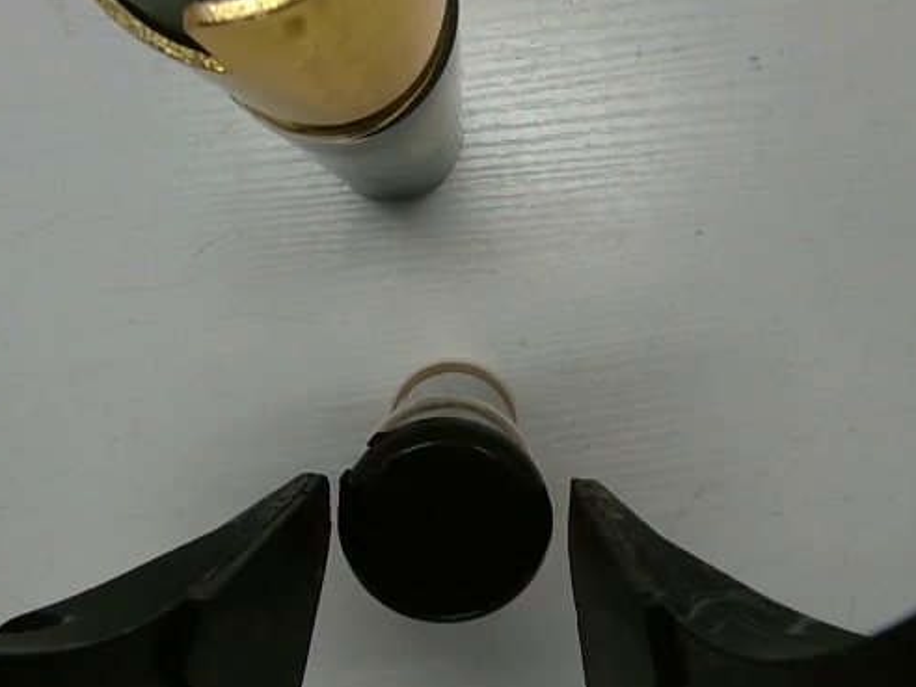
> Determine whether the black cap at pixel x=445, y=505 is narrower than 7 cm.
Yes.
